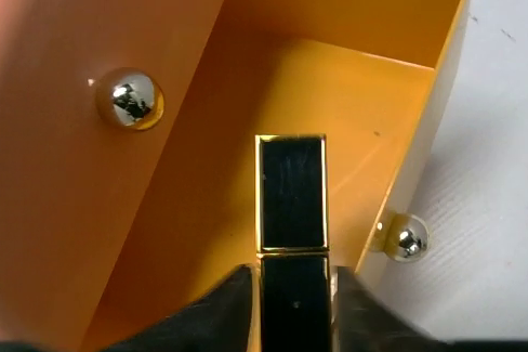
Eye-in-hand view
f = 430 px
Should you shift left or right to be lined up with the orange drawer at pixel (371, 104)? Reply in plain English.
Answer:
With the gripper as reference, the orange drawer at pixel (371, 104) sits to the right.
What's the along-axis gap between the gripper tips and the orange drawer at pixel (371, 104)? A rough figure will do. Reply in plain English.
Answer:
The remaining forward travel before the fingers are even with the orange drawer at pixel (371, 104) is 5 in.
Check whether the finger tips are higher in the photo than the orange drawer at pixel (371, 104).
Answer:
No.
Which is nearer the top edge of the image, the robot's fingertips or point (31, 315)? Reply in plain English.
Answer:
The robot's fingertips are nearer the top of the image than point (31, 315).
